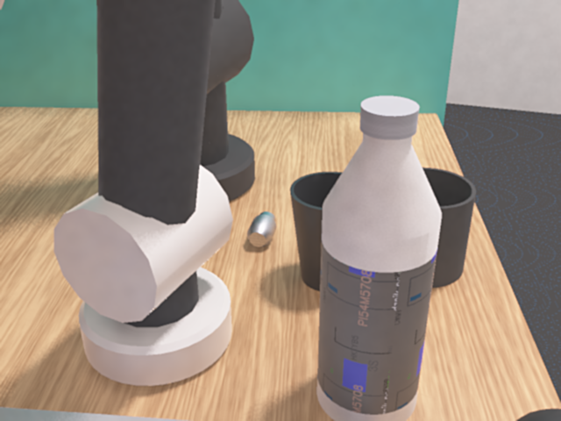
Q1. Find the depth of the bottle at [377, 271].
A1. about 34.7 cm

Q2. Measure how much further back the surface at [67, 54] is relative to the plug at [262, 229].
A2. about 29.7 cm

Q3. How far off is the plug at [262, 229] from the bottle at [377, 271]?
A3. about 24.5 cm

Q4. how far is the surface at [67, 54] from the surface at [218, 343] in real life
A4. about 57.8 cm

Q5. Tell me the distance between the camera and the surface at [436, 317].
A5. about 50.5 cm

Q6. Measured from the camera, is the surface at [416, 387] farther than the surface at [256, 203]?
A6. no

Q7. What's the distance from my viewpoint to the surface at [183, 3]?
A7. about 32.8 cm

Q8. depth of the surface at [236, 122] relative to the surface at [218, 343], how much more
A8. about 41.1 cm

